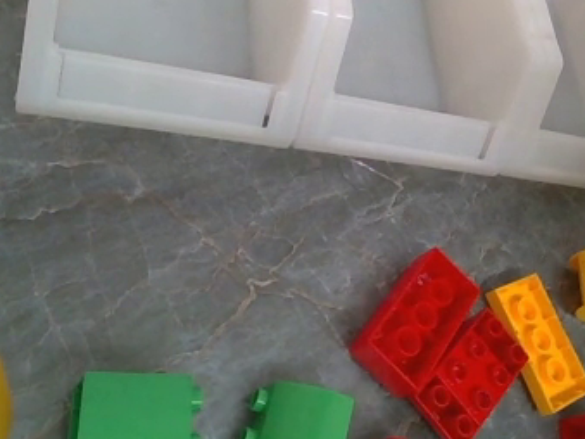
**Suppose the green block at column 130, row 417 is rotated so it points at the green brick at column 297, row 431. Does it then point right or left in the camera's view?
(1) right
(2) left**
1

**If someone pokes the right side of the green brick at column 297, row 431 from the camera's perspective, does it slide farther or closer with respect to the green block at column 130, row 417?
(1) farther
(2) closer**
2

